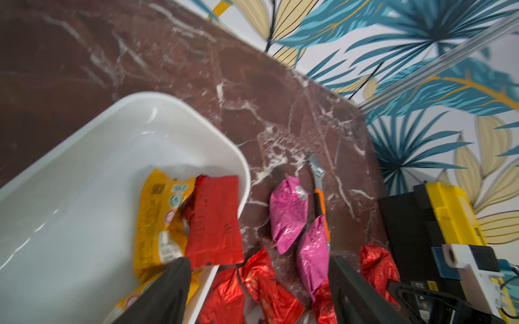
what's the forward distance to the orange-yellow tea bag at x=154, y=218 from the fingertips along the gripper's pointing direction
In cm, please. Approx. 8.0 centimeters
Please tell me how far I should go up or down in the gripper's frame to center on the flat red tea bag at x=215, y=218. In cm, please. Down 5.0 centimeters
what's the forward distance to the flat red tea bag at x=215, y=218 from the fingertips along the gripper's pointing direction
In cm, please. Approx. 8.4 centimeters
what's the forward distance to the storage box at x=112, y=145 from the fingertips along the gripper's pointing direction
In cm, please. Approx. 12.8 centimeters
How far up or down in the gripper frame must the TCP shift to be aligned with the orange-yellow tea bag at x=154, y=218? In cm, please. Down 4.6 centimeters
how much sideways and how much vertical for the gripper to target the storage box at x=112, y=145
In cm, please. Left 16.6 centimeters / up 1.0 centimeters
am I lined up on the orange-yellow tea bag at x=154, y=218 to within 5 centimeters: No
